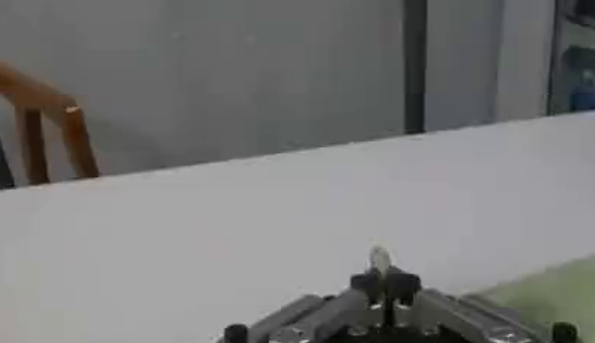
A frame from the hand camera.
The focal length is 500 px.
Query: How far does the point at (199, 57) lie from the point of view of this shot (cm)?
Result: Roughly 143 cm.
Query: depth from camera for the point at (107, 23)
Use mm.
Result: Its depth is about 1355 mm.
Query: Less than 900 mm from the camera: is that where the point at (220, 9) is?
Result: no
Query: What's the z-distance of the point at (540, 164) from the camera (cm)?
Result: The depth is 40 cm.
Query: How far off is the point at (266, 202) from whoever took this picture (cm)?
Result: Somewhere near 38 cm.
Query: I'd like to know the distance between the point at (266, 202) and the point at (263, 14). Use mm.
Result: That's roughly 1124 mm.
